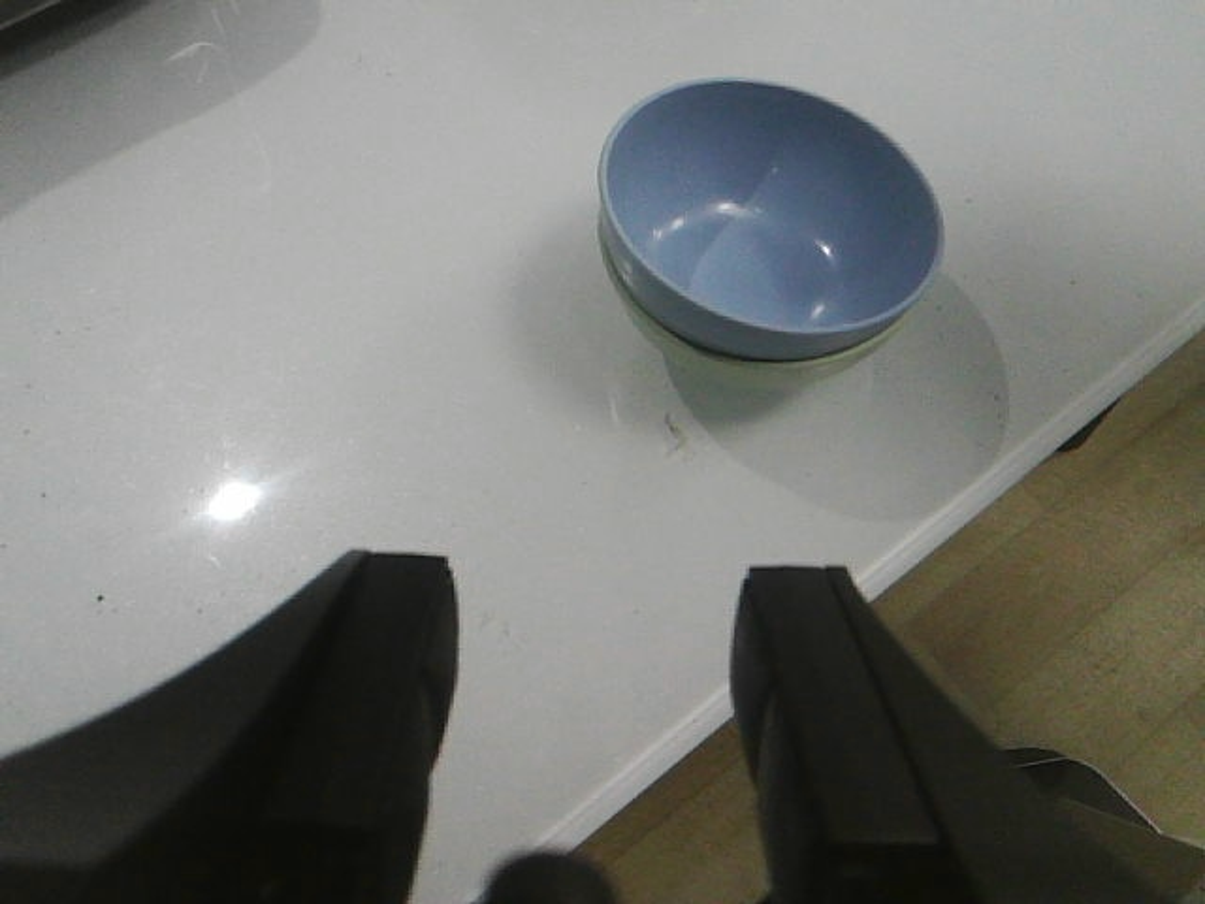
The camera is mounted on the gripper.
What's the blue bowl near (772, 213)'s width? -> 13.2 cm
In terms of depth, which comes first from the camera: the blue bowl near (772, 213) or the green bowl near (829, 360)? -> the green bowl
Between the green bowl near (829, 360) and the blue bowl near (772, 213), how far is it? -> 10.3 cm
